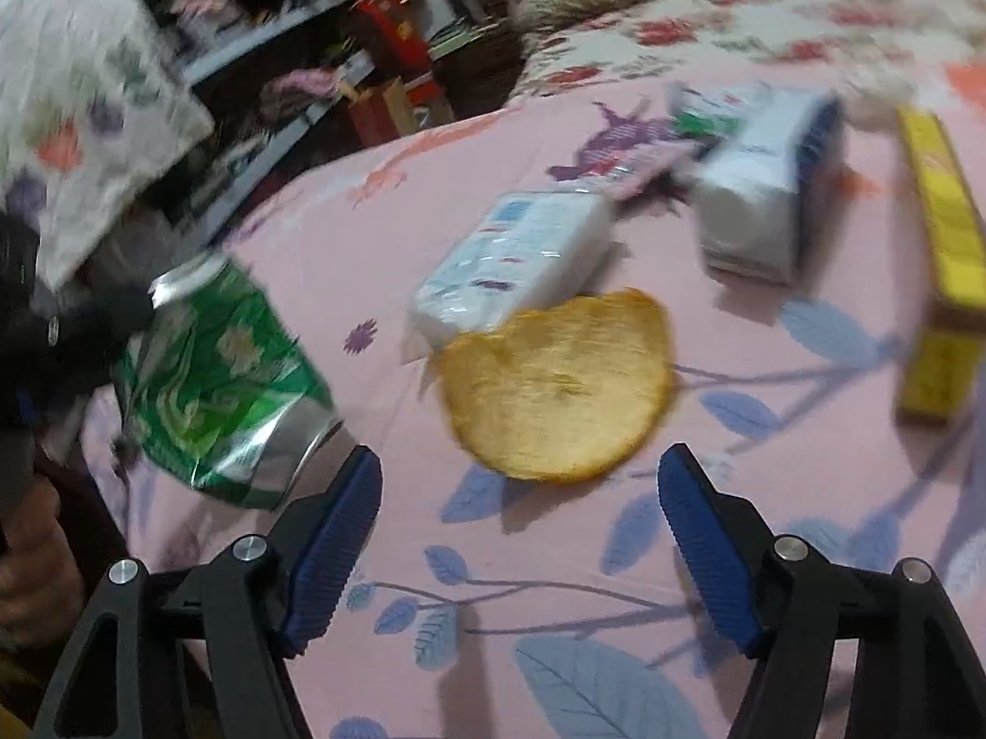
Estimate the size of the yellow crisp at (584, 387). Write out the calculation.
Physical size ≈ 7.9 cm
Edges: (451, 426), (671, 362)
Size in the image = √((671 - 451)² + (426 - 362)²) = 229 px
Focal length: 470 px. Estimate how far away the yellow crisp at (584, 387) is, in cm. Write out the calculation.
Distance = focal length × physical size / size in the image = 470 × 7.9 / 229 = 16.2 cm
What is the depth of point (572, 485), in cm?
15.7
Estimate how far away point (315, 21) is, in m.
1.57
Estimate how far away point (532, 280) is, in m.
0.20
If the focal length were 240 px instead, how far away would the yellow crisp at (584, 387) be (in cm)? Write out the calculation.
Distance = focal length × physical size / size in the image = 240 × 7.9 / 229 = 8.3 cm
